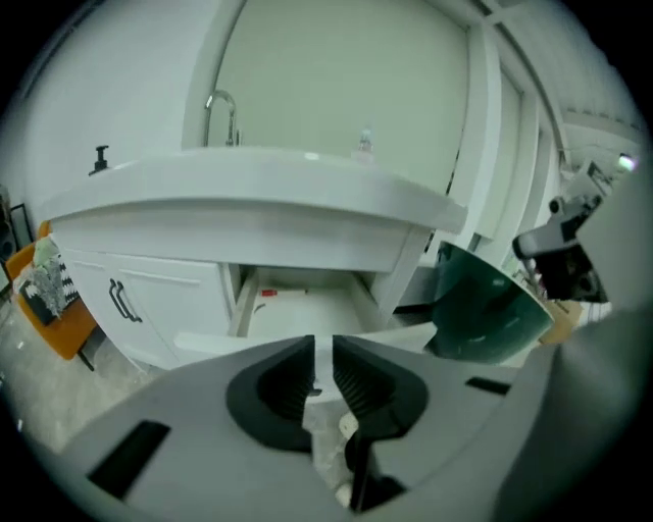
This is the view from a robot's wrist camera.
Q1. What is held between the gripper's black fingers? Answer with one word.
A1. nothing

Q2. Which one is closer up, the drawer at 305,303 or the spot at pixel 218,229?
A2. spot at pixel 218,229

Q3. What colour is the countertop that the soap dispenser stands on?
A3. white

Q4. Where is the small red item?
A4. inside the open drawer

